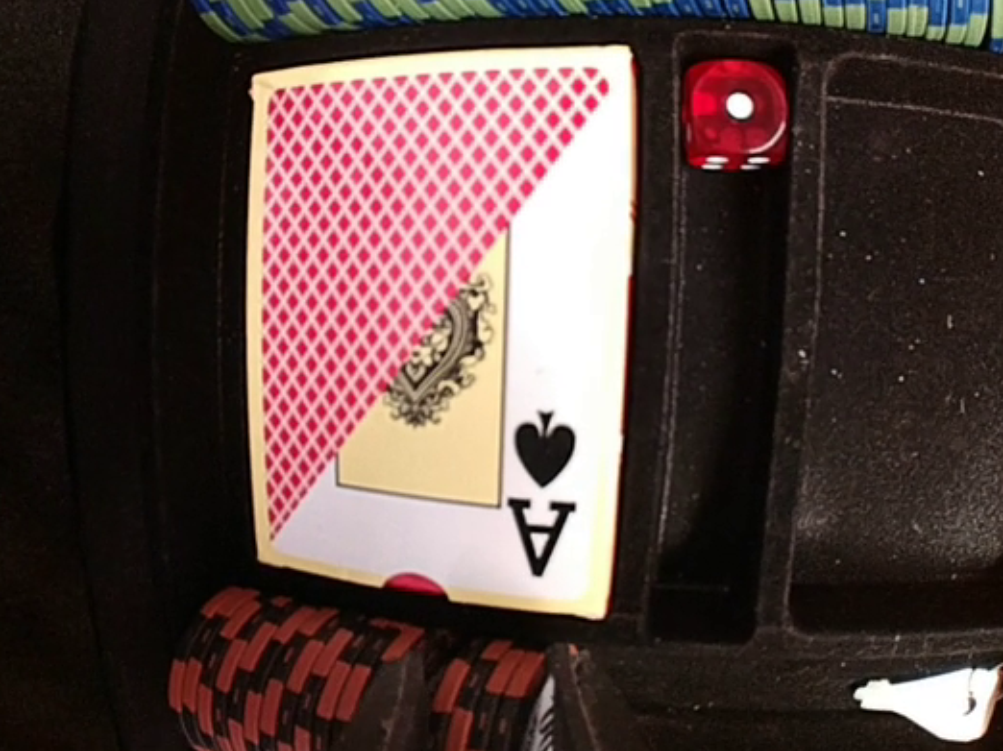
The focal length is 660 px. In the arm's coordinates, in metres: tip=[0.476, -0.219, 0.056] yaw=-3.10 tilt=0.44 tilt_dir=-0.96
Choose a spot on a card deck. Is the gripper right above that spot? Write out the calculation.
Card deck: at (442, 321)
Going straight down, the gripper lands at: (500, 657)
Error right in the picture: about -0.009 m
Error up in the picture: about 0.055 m
Picture right, in the arm's axes = (cos(yaw), sin(yaw)) = (cos(-3.10), sin(-3.10)) = (-0.999, -0.042)
Picture up, in the arm's axes = (-sin(yaw), cos(yaw)) = (0.042, -0.999)
Move = error right * picture right + error up * picture up = -0.009 * (-0.999, -0.042) + 0.055 * (0.042, -0.999) = (0.011, -0.055) m
Goal = tip + move = (0.476, -0.219) + (0.011, -0.055) = (0.487, -0.274) m
Distance to move = sqrt(0.011^2 + (-0.055)^2) = 0.056 m
Lined up (within 0.02 m)? 0.056 >= 0.02, so no
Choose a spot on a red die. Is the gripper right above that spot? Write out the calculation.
Red die: at (734, 116)
Going straight down, the gripper lands at: (500, 657)
Error right in the picture: about 0.038 m
Error up in the picture: about 0.087 m
Picture right, in the arm's axes = (cos(yaw), sin(yaw)) = (cos(-3.10), sin(-3.10)) = (-0.999, -0.042)
Picture up, in the arm's axes = (-sin(yaw), cos(yaw)) = (0.042, -0.999)
Move = error right * picture right + error up * picture up = 0.038 * (-0.999, -0.042) + 0.087 * (0.042, -0.999) = (-0.034, -0.089) m
Goal = tip + move = (0.476, -0.219) + (-0.034, -0.089) = (0.442, -0.308) m
Distance to move = sqrt((-0.034)^2 + (-0.089)^2) = 0.095 m
Lined up (within 0.02 m)? 0.095 >= 0.02, so no
